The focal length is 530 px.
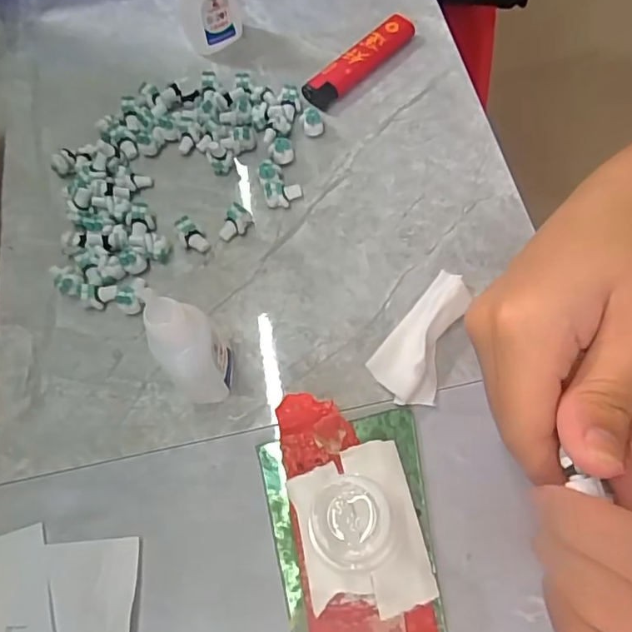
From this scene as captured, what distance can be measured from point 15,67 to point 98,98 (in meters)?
0.072

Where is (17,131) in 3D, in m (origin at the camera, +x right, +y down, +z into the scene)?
(-0.182, -0.113, 0.333)

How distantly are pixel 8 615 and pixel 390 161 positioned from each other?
0.272m

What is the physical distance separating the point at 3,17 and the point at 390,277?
337mm

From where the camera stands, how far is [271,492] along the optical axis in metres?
0.223

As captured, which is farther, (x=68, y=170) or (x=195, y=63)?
(x=195, y=63)

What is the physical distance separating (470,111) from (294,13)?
0.137 m

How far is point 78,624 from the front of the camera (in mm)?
211

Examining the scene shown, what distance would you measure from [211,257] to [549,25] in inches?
73.51

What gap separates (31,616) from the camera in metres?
0.215

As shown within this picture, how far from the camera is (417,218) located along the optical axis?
0.898ft

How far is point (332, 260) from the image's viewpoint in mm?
270

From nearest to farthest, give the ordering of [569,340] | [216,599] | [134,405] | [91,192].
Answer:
[569,340] → [216,599] → [134,405] → [91,192]

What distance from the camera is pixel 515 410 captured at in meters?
0.174

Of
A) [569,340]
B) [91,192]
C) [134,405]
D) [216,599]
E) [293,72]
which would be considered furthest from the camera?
[293,72]

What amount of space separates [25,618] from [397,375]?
0.179m

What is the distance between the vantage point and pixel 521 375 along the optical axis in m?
0.171

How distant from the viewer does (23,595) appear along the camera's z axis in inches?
8.59

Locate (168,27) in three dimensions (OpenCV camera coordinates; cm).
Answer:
(-9.7, -19.0, 35.7)

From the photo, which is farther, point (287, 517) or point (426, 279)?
point (426, 279)

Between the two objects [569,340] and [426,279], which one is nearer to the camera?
[569,340]

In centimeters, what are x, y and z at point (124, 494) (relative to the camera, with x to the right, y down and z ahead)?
(-8.2, 7.7, 23.1)

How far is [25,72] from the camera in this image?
354 millimetres
